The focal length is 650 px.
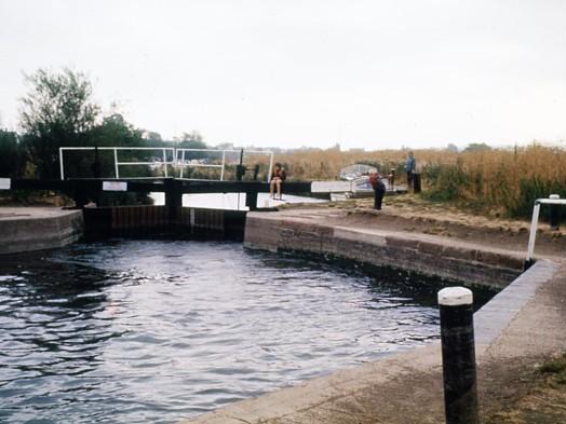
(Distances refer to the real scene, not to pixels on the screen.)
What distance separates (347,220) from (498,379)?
12120 mm

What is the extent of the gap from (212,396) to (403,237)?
7837 millimetres

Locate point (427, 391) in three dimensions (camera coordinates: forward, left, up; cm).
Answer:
(447, -99, -123)

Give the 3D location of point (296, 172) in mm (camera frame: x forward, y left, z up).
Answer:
(33870, -700, 2070)

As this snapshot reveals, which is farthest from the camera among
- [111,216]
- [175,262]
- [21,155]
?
[21,155]

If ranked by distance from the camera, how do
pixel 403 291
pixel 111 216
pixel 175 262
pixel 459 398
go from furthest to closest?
pixel 111 216
pixel 175 262
pixel 403 291
pixel 459 398

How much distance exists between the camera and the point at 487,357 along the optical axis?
5.08 metres

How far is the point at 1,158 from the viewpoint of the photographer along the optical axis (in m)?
22.9

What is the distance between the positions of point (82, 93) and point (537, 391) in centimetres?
2114

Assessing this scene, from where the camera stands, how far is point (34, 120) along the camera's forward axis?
894 inches

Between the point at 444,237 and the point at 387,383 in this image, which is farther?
the point at 444,237

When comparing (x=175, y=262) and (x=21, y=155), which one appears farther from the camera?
(x=21, y=155)

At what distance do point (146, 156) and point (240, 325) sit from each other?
2436 centimetres

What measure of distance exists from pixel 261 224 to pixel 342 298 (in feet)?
21.8

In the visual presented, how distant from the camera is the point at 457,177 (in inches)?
707

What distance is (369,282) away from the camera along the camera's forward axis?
12507mm

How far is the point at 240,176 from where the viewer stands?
67.1ft

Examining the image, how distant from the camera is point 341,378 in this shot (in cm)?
482

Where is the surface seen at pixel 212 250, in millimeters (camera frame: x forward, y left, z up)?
(16800, 1815, -998)

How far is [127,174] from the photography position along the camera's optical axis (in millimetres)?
26470

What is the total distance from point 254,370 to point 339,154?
3298 centimetres

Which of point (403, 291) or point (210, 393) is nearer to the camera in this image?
point (210, 393)

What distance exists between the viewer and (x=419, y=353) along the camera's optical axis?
5438 mm
